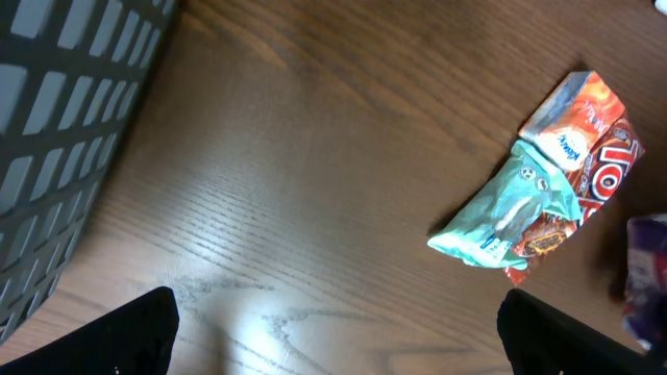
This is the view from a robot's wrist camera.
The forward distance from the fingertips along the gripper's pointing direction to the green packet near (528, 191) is 0.18 m.
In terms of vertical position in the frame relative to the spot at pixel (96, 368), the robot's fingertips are further up.
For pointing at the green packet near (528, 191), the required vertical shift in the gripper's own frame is down.
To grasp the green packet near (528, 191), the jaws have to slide right.
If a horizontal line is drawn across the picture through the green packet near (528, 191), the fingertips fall below it.
